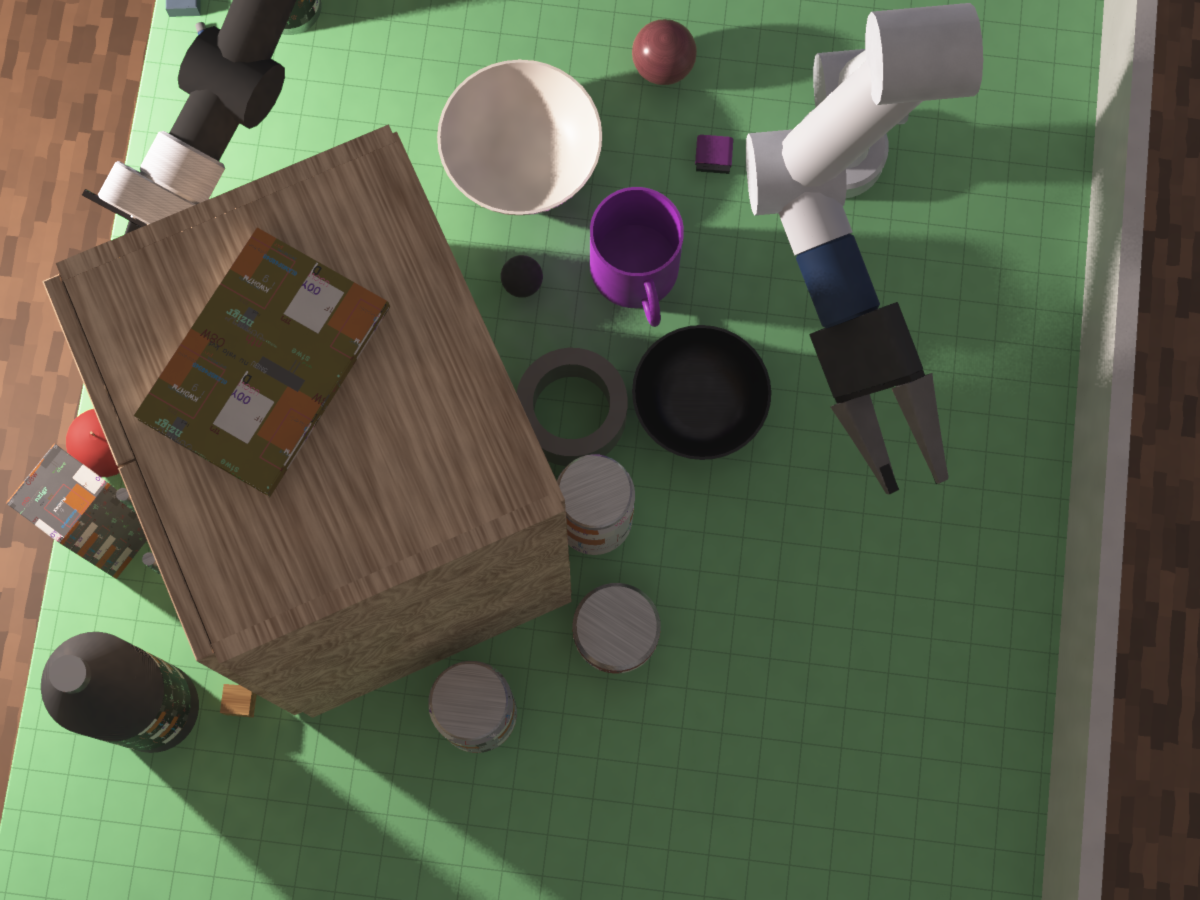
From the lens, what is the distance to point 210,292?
1.443m

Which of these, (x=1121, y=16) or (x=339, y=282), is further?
(x=1121, y=16)

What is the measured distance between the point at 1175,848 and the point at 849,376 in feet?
3.576

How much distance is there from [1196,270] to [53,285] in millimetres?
1738

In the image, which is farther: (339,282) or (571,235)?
(571,235)

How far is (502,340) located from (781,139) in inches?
15.60

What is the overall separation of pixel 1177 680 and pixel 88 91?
1710 mm

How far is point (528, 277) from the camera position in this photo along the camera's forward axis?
74.81 inches

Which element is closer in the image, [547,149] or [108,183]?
[108,183]

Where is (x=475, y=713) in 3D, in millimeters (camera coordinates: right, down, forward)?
(-112, 237, 1711)

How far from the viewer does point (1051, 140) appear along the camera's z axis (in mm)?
1978

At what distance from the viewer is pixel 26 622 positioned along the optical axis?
2533 millimetres

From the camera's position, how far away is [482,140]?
1.969m

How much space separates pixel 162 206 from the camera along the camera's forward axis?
1660 millimetres

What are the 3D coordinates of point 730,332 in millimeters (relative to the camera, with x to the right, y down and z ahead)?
(129, -117, 1886)

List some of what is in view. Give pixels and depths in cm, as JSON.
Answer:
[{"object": "bottle", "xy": [118, 693], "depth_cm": 159.2}, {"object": "box", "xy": [80, 512], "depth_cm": 167.9}]

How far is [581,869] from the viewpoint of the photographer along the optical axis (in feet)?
5.947

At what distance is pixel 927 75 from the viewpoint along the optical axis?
4.884 ft
